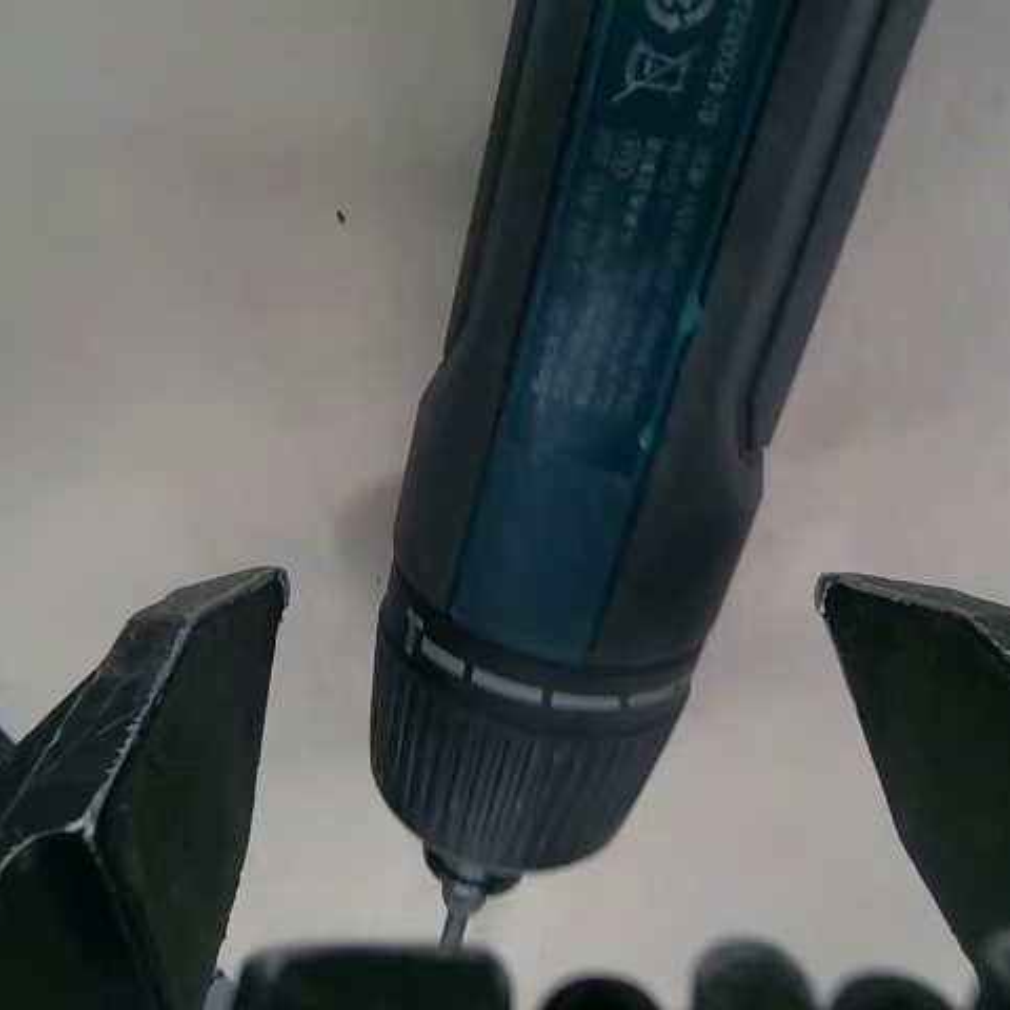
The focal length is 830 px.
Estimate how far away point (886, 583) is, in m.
0.095
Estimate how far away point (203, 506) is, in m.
0.112
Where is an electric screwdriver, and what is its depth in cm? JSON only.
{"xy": [678, 152], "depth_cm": 6.8}
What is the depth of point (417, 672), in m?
0.091
